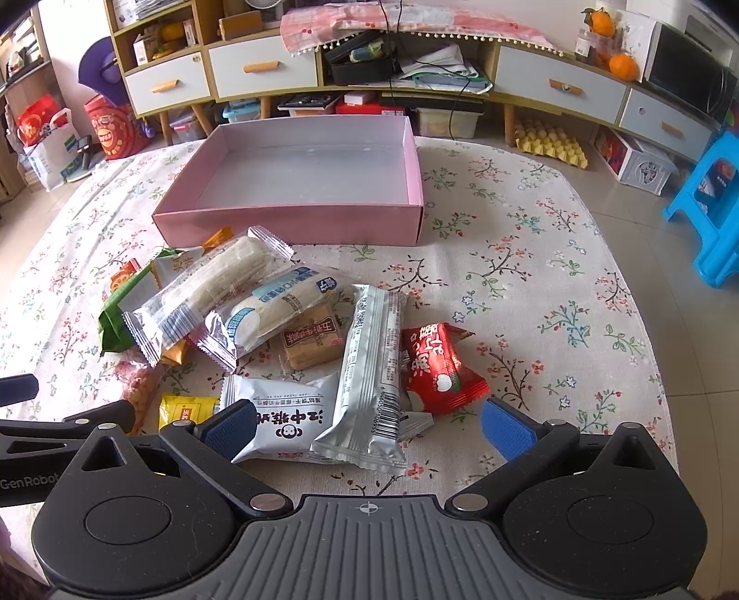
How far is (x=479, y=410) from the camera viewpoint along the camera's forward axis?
21.7 cm

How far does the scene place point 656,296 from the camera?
0.708 m

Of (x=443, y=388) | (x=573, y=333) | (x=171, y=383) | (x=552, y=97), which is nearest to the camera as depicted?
(x=443, y=388)

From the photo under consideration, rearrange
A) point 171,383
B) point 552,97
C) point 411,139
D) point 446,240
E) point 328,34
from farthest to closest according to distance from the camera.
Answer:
1. point 552,97
2. point 328,34
3. point 411,139
4. point 446,240
5. point 171,383

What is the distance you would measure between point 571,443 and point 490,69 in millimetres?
1145

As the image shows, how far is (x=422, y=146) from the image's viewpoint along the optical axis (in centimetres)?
41.5

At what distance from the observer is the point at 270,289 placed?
230 mm

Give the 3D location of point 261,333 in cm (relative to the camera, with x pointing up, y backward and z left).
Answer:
(-0.9, -20.1, 6.6)

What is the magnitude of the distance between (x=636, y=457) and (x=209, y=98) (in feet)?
4.450

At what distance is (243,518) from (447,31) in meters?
1.134

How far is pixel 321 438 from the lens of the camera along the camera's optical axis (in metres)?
0.172

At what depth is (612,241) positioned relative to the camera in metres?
0.807

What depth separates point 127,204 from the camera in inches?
14.35

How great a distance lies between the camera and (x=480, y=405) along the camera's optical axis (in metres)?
0.219

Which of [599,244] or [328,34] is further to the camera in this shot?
[328,34]

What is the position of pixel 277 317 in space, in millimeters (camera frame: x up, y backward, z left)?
(1, -213, 58)

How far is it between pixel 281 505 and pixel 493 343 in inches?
8.71

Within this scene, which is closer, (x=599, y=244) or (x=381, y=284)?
(x=381, y=284)

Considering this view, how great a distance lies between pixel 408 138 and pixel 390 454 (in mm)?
347

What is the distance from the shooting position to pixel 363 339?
20.8 centimetres

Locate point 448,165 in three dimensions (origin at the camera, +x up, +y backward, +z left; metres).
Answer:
(0.188, -0.387, -0.096)

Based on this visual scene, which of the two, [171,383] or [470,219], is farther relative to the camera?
[470,219]

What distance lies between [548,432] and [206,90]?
4.360 feet
